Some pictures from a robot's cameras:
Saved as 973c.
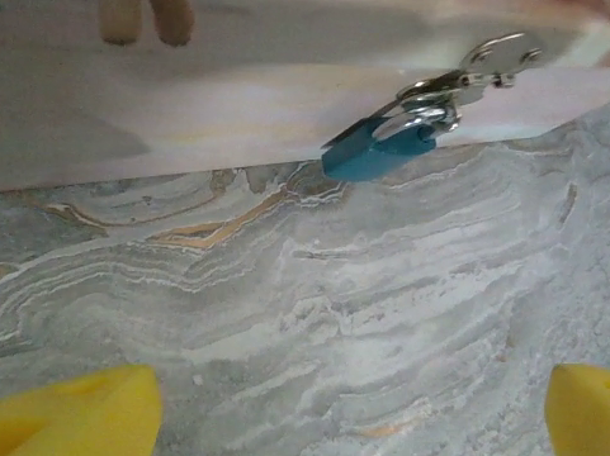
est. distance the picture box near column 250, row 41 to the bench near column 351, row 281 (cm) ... 9.7
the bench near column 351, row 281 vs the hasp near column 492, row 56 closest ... hasp
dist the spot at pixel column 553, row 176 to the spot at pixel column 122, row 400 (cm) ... 20.2
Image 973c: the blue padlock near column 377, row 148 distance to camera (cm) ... 13.1
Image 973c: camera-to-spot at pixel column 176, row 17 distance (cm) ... 6.9
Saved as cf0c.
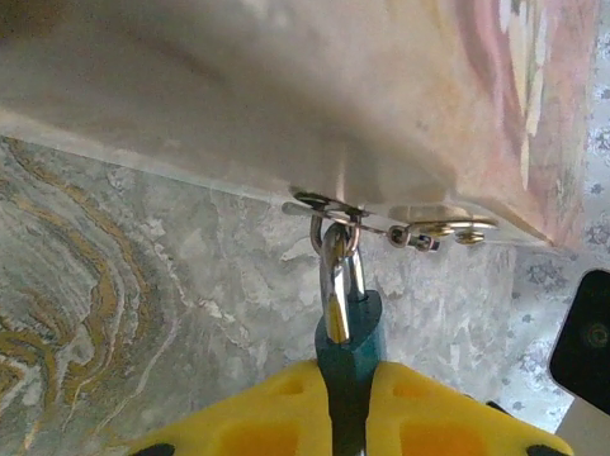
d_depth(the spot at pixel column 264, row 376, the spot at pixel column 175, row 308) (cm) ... 3.8
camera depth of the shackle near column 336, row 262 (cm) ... 9.1
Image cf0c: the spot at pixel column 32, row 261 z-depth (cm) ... 10.1
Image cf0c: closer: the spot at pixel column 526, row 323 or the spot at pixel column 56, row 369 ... spot at pixel column 56, row 369
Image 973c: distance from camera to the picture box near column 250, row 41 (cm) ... 7.9
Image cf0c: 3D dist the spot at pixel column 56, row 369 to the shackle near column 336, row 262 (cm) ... 6.5
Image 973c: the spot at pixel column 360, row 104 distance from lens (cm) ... 11.8
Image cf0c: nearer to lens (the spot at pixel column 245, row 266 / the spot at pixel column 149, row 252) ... spot at pixel column 149, row 252
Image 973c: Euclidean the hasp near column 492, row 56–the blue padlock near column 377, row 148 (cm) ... 3.8
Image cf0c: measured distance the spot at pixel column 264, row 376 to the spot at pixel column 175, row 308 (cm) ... 5.2
